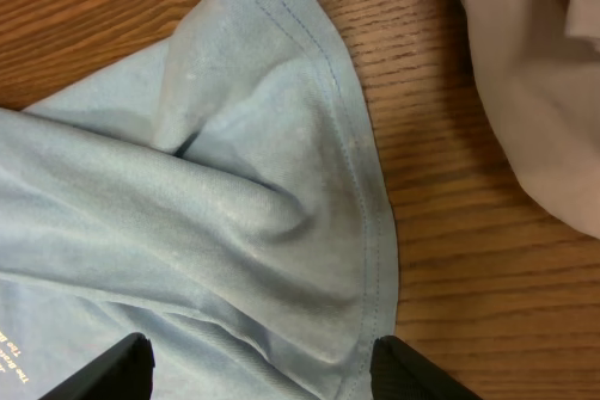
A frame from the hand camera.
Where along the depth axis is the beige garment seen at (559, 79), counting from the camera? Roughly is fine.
100 millimetres

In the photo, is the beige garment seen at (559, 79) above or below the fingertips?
Above

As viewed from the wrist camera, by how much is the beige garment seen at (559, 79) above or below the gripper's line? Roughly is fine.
Up: 61 millimetres

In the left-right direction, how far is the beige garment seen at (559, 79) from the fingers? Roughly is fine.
Right: 78 millimetres

